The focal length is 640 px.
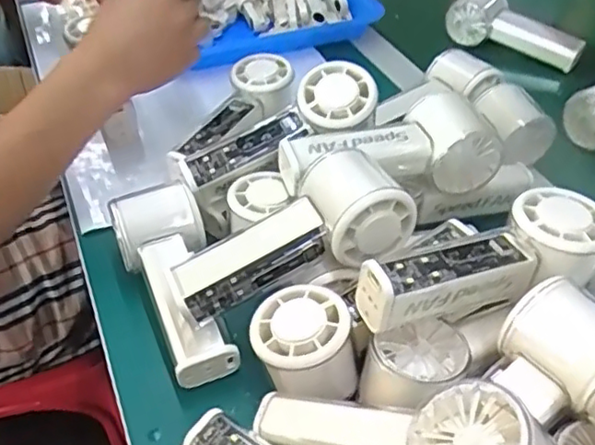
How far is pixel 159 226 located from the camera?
1.501 ft

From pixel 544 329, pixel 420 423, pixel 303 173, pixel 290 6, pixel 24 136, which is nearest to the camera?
pixel 420 423

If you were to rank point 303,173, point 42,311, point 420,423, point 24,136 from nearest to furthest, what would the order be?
point 420,423, point 303,173, point 24,136, point 42,311

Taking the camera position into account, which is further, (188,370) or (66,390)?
(66,390)

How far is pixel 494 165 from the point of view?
1.473 ft

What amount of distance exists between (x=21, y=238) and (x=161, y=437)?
274 mm

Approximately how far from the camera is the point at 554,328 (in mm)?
349

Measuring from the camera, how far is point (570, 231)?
36.1 centimetres

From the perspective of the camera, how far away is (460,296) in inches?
14.15

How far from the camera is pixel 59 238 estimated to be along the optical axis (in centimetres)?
58.0

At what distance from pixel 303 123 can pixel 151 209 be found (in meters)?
0.125

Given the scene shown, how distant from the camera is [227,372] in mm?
393

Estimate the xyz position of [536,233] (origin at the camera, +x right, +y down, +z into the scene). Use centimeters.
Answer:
(13.6, 0.6, 36.2)

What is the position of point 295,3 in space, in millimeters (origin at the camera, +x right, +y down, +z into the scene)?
(-3, -247, 713)

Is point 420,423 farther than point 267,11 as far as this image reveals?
No

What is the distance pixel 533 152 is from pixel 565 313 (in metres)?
0.223

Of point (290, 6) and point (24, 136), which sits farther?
point (290, 6)

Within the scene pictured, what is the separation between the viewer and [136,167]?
58.0cm

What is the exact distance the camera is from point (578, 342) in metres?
0.353

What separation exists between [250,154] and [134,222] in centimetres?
9.6

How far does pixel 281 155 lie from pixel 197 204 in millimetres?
70

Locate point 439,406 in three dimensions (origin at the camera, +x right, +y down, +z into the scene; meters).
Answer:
(0.062, 0.081, 0.278)

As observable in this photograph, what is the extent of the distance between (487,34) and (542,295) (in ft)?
1.369
